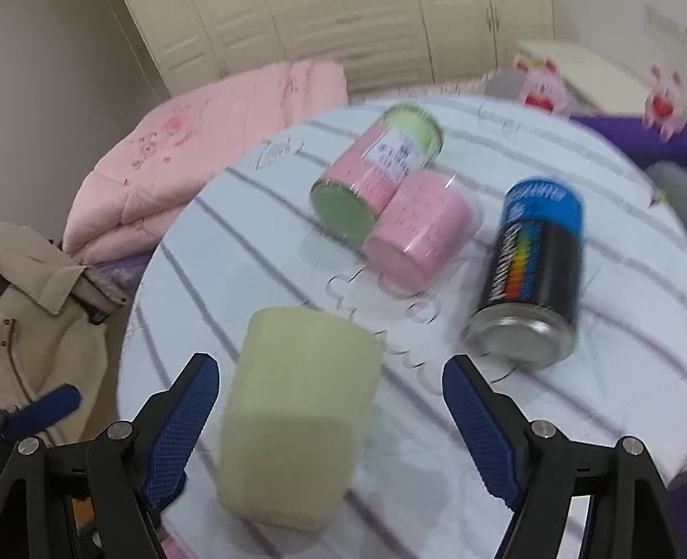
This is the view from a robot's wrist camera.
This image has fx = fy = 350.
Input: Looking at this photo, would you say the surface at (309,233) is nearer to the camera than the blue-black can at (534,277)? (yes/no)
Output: No
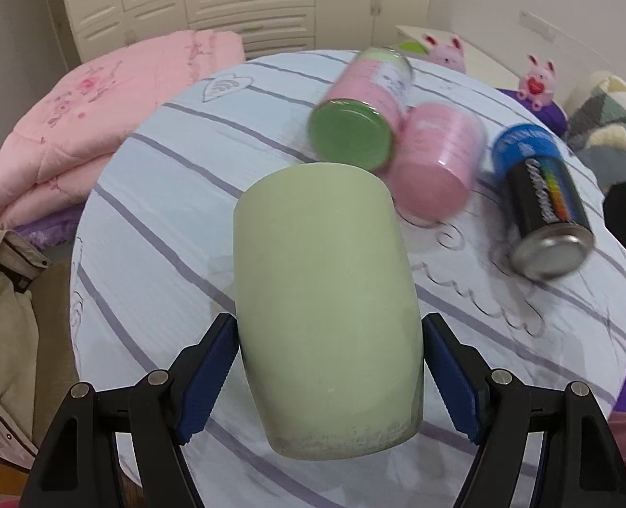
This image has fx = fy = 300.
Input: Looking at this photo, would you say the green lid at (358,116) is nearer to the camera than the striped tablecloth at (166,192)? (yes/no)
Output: Yes
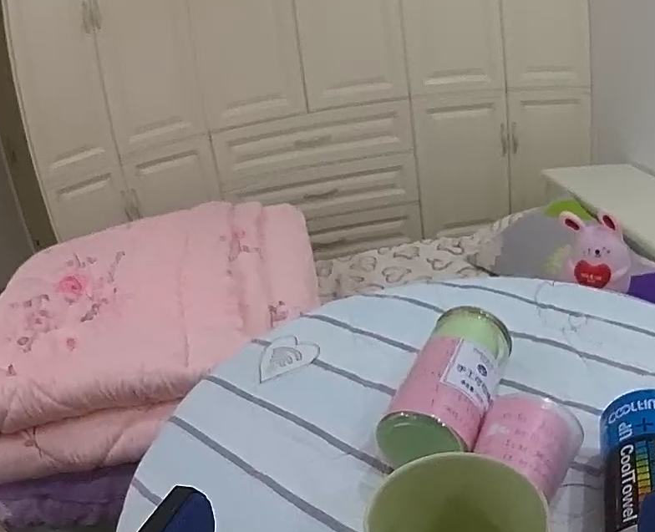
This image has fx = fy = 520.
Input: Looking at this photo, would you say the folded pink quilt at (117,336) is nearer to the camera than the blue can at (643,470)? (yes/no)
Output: No
